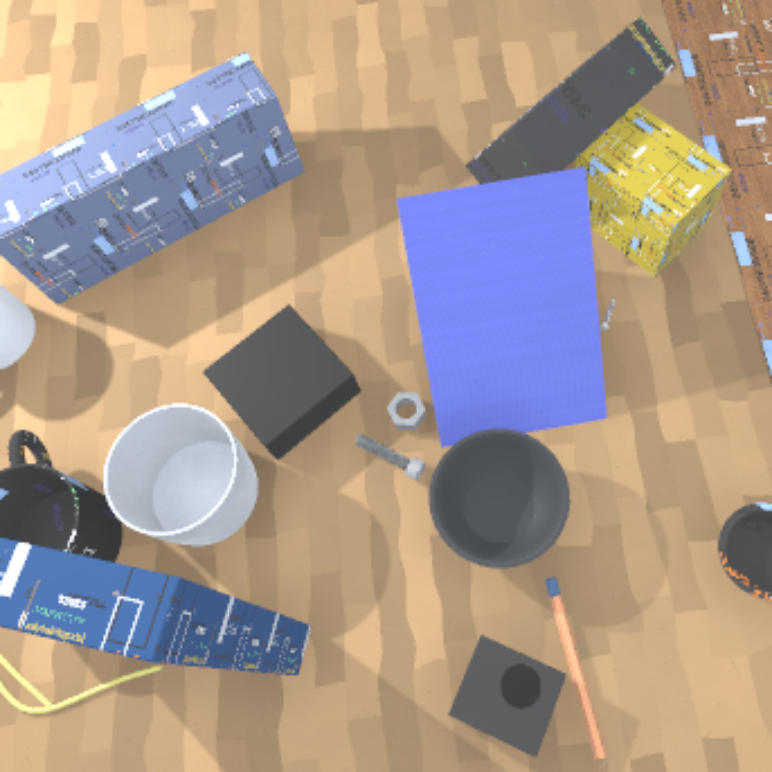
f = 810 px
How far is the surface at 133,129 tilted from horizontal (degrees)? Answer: 0°
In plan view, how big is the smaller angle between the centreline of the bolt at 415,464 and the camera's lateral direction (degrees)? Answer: 30°
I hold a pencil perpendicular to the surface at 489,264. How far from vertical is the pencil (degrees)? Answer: 46°
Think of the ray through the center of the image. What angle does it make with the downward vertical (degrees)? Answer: 22°
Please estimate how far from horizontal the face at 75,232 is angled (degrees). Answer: 90°
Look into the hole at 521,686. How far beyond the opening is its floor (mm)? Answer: 23 mm
